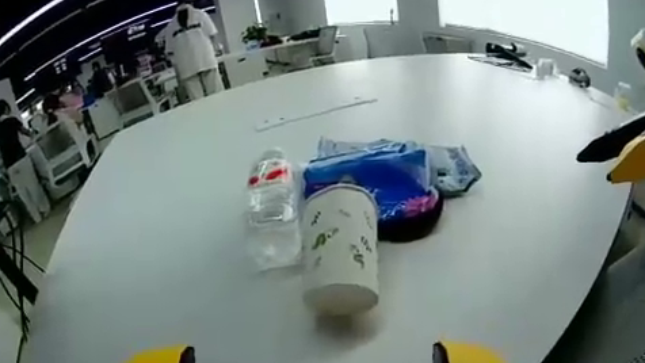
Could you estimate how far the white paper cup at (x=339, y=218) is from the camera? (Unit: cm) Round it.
20 cm or so.
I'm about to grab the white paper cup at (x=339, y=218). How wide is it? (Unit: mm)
I'd put it at 51 mm.
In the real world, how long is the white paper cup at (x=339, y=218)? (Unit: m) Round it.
around 0.10 m
